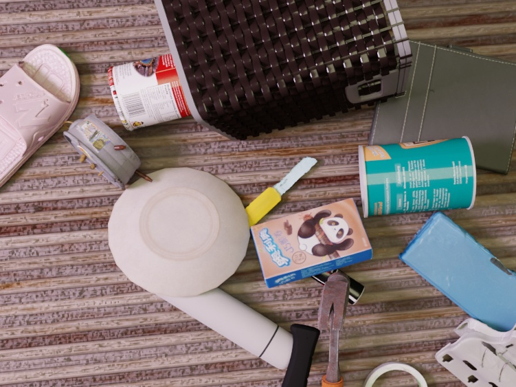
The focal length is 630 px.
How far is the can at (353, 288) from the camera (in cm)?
89.1
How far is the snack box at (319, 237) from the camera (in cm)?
87.1
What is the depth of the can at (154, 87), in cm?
85.1
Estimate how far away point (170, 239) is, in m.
0.84
